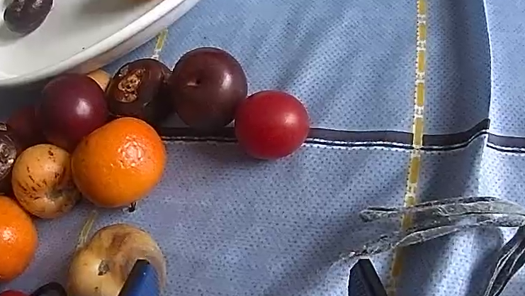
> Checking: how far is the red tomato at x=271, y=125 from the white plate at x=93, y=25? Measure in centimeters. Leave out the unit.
15.9
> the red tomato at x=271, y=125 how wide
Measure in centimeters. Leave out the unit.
3.3
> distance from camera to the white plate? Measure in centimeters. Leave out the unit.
26.9
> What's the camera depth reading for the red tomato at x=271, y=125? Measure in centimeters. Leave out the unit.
18.7
